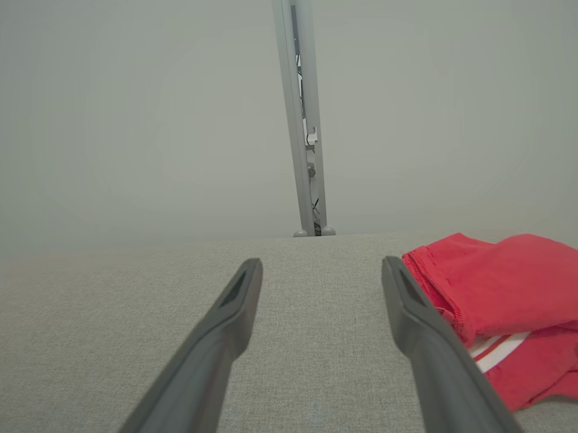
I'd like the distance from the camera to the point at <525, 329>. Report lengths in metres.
0.205 metres
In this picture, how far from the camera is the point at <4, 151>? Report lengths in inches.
31.7 inches
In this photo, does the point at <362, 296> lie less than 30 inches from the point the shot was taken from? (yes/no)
yes
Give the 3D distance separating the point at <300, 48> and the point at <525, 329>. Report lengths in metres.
0.653 metres
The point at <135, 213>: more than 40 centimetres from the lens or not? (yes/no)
yes
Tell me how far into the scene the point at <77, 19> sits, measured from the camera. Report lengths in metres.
0.675 metres
